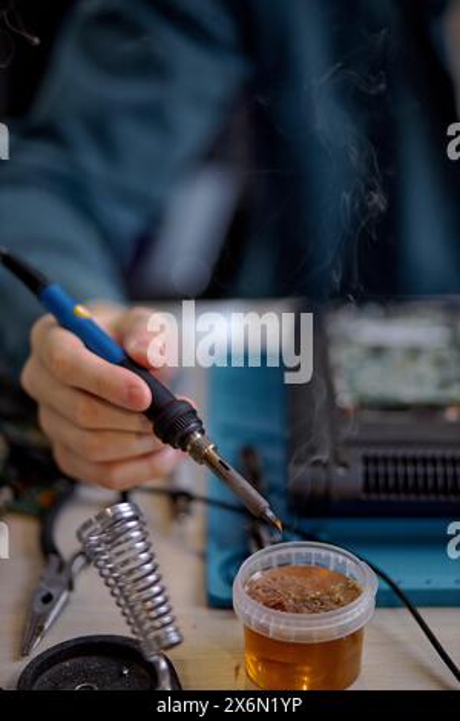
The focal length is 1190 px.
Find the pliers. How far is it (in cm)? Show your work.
Pixel: (51, 576)
Endpoints: (26, 655), (69, 480)
Span in the image = sqrt((69 - 26)^2 + (655 - 480)^2) = 180 px
Physical span: about 9.2 cm
Depth = focal length * physical span / span in the image = 1190 * 9.2 / 180 = 60.8 cm
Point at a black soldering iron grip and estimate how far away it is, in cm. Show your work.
Pixel: (167, 410)
Endpoints: (129, 359), (186, 448)
Span in the image = sqrt((186 - 129)^2 + (448 - 359)^2) = 106 px
Physical span: about 5.0 cm
Depth = focal length * physical span / span in the image = 1190 * 5.0 / 106 = 56.1 cm
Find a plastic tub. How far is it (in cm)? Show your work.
Pixel: (304, 632)
Endpoints: (296, 689), (313, 543)
Span in the image = sqrt((313 - 296)^2 + (689 - 543)^2) = 147 px
Physical span: about 6.5 cm
Depth = focal length * physical span / span in the image = 1190 * 6.5 / 147 = 52.6 cm
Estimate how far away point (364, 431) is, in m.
0.686
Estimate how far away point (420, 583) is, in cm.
60.8
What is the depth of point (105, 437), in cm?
66.3
